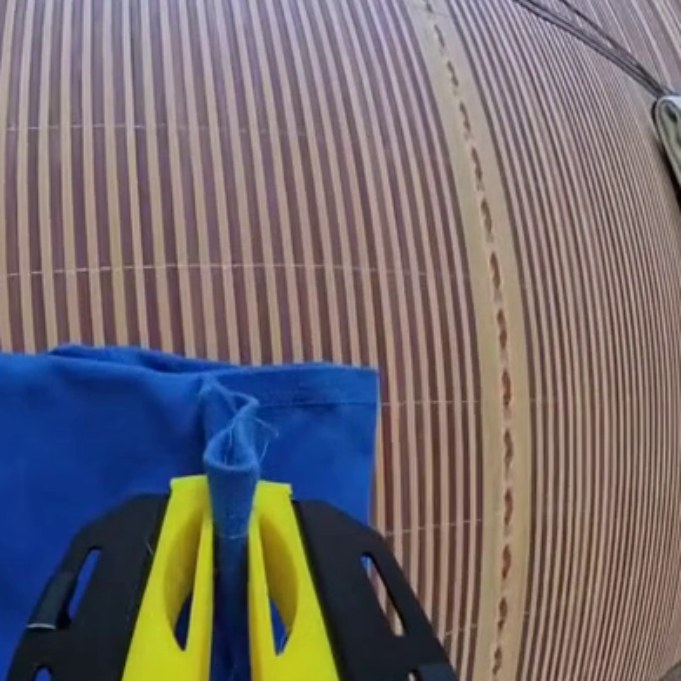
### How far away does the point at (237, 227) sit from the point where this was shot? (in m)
0.350

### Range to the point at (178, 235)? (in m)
0.326

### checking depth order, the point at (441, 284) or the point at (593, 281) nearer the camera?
point at (441, 284)

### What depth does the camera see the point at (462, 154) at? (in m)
0.483

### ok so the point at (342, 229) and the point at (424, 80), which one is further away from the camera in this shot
point at (424, 80)

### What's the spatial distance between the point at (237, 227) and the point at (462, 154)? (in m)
0.257

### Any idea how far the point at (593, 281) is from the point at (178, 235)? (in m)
0.459

